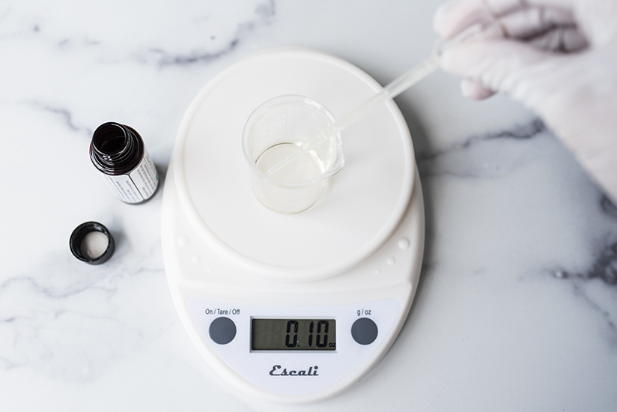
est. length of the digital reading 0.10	4.7 cm
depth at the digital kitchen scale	30.0 cm
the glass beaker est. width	5.7 cm
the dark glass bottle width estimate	2.8 cm
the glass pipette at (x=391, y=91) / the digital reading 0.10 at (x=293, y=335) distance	14.3 cm
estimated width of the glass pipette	0.7 cm
